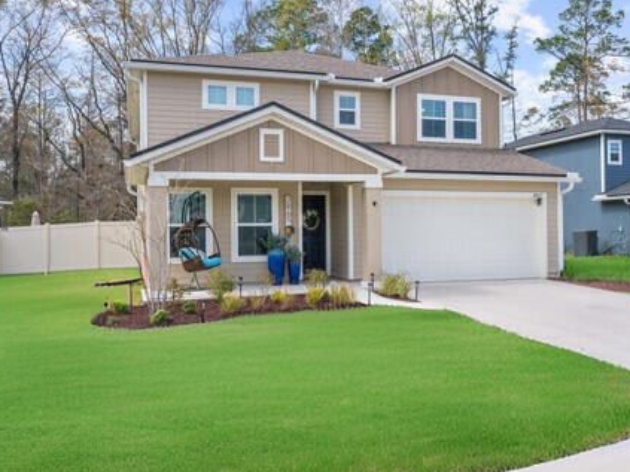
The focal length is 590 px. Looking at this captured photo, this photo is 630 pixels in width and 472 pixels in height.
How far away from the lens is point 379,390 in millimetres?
5500

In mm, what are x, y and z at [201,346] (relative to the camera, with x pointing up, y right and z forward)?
(-1398, -1428, 7686)

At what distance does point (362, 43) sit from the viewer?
31.7m

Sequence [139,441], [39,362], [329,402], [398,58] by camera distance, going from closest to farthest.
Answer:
1. [139,441]
2. [329,402]
3. [39,362]
4. [398,58]

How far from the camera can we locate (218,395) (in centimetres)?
546

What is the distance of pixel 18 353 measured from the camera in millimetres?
7432

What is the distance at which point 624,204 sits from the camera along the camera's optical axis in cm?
2284

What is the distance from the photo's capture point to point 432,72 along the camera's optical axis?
54.5ft

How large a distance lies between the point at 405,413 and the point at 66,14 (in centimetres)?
3109

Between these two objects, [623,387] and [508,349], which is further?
[508,349]

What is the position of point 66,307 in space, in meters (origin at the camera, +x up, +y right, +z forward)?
(-1.35, -4.68, 11.62)

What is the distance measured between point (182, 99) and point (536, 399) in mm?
12314

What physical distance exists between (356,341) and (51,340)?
412 cm

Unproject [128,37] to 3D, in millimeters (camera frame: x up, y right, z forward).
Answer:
(9826, -9184, 30029)

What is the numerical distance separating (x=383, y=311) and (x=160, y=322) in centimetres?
357

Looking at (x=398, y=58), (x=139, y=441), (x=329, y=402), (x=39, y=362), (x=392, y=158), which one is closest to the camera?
(x=139, y=441)

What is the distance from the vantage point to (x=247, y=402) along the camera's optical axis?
522 cm

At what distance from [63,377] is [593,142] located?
22.9 meters

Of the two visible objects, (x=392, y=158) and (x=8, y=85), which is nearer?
(x=392, y=158)

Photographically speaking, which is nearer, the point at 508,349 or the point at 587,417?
the point at 587,417

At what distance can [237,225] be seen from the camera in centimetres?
1419

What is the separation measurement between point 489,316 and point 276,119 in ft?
19.5

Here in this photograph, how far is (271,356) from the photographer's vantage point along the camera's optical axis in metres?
6.98
